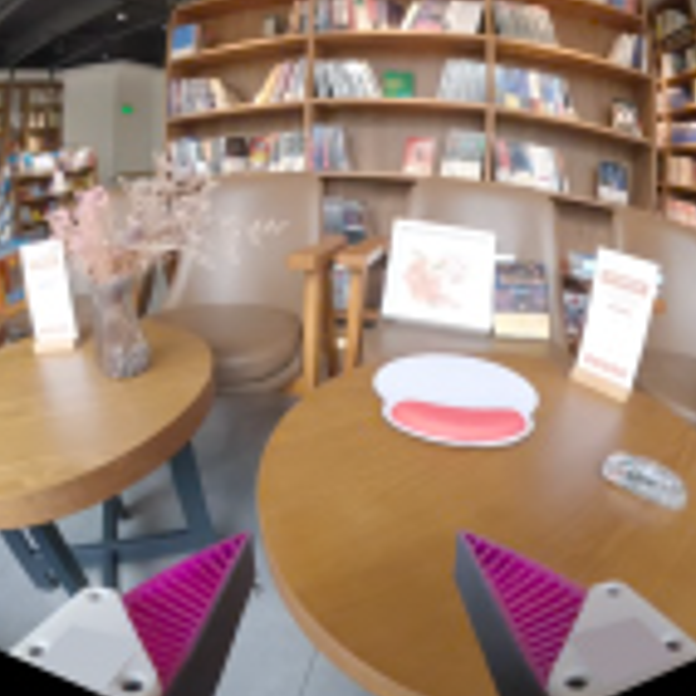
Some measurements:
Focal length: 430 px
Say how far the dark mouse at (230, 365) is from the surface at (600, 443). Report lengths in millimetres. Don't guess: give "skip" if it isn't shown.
skip
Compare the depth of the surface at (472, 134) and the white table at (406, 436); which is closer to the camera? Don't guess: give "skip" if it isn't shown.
skip
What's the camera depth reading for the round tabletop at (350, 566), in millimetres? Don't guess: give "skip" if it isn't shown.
Roughly 318 mm.
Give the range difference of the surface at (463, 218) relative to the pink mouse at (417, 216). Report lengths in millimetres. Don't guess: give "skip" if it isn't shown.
skip
